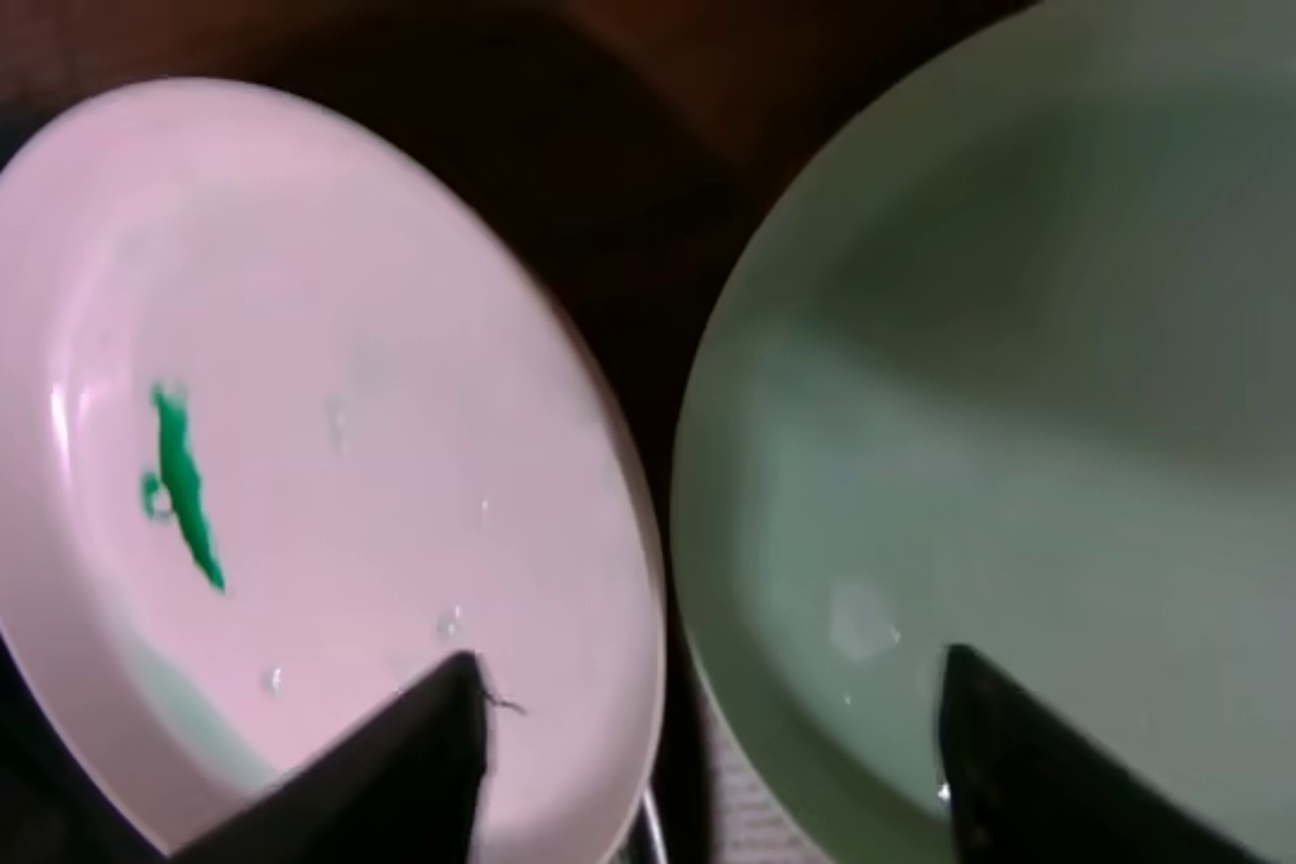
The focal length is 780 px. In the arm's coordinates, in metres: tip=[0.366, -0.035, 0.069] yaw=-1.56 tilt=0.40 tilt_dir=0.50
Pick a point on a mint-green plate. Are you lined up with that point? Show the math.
Mint-green plate: pixel (1076, 428)
Going straight down, the gripper lands at: (763, 572)
Gap right in the image ≈ 0.059 m
Gap up in the image ≈ 0.031 m
Image right, in the arm's axes = (cos(yaw), sin(yaw)) = (cos(-1.56), sin(-1.56)) = (0.011, -1.000)
Image up, in the arm's axes = (-sin(yaw), cos(yaw)) = (1.000, 0.011)
Move = gap right * image right + gap up * image up = 0.059 * (0.011, -1.000) + 0.031 * (1.000, 0.011) = (0.032, -0.059) m
Goal = tip + move = (0.366, -0.035) + (0.032, -0.059) = (0.398, -0.094) m
Distance to move = sqrt(0.032^2 + (-0.059)^2) = 0.067 m
Lined up (within 0.02 m)? 0.067 >= 0.02, so no
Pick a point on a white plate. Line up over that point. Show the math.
White plate: pixel (229, 267)
Going straight down, the gripper lands at: (763, 572)
Gap right in the image ≈ -0.118 m
Gap up in the image ≈ 0.064 m
Image right, in the arm's axes = (cos(yaw), sin(yaw)) = (cos(-1.56), sin(-1.56)) = (0.011, -1.000)
Image up, in the arm's axes = (-sin(yaw), cos(yaw)) = (1.000, 0.011)
Move = gap right * image right + gap up * image up = -0.118 * (0.011, -1.000) + 0.064 * (1.000, 0.011) = (0.063, 0.119) m
Goal = tip + move = (0.366, -0.035) + (0.063, 0.119) = (0.429, 0.084) m
Distance to move = sqrt(0.063^2 + 0.119^2) = 0.135 m
Lined up to begin with (within 0.02 m)? 0.135 >= 0.02, so no
